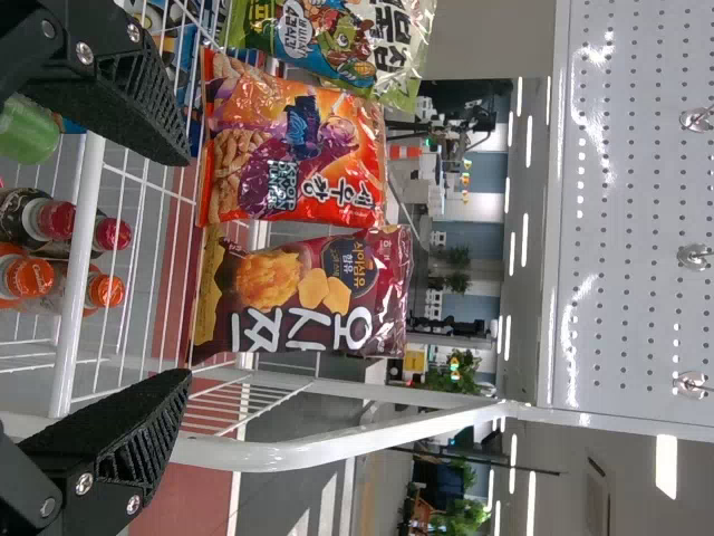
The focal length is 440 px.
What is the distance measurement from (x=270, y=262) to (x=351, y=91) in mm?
245

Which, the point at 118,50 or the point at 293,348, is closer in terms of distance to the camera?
the point at 118,50

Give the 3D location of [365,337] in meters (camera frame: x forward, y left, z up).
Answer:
(0.468, -0.004, -0.077)

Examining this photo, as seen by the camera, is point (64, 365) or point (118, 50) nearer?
point (118, 50)

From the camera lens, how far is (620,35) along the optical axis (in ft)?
1.536

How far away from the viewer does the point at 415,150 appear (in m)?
4.131

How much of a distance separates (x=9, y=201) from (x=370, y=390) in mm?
418

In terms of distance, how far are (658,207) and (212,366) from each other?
48.9cm

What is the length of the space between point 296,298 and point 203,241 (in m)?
0.110

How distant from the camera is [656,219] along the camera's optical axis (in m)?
0.445

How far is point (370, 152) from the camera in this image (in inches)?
20.33

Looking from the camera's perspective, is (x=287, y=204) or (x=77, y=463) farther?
(x=287, y=204)

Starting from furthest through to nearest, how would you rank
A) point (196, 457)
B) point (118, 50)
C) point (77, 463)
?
point (196, 457)
point (118, 50)
point (77, 463)

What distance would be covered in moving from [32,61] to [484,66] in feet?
7.949

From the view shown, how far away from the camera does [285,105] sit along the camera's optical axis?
45.3cm

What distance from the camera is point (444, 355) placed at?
664.1 centimetres

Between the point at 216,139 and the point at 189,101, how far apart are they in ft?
0.332

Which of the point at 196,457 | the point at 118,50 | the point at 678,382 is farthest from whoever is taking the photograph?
the point at 678,382

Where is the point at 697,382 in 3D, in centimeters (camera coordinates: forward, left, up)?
(42.6, -32.9, -11.5)

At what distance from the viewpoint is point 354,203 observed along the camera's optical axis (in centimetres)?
49.3

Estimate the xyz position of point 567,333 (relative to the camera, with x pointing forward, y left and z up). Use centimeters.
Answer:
(45.5, -21.3, -7.1)

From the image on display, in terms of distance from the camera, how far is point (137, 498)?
104 millimetres

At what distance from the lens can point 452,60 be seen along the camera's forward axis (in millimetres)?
2192
